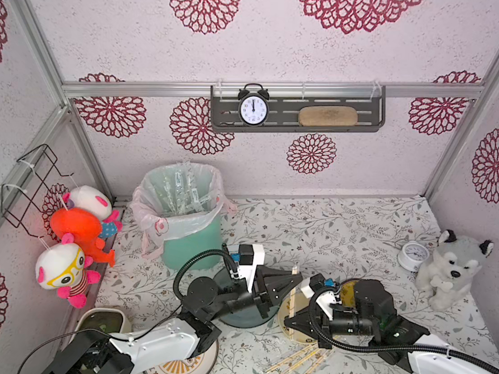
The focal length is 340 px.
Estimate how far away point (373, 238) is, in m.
1.13
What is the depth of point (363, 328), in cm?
66.4
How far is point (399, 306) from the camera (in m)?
0.97
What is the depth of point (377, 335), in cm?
63.6
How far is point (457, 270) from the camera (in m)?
0.84
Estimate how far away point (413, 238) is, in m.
1.13
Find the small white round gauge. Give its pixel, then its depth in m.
(412, 254), 1.031 m
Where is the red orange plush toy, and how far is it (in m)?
(93, 244), 0.982 m
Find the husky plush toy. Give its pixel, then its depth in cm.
(448, 275), 85.6 cm
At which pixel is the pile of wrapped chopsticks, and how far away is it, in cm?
(299, 367), 85.6 cm
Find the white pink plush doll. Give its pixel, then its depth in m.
(111, 220), 1.047 m
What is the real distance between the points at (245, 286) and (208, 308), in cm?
9.5
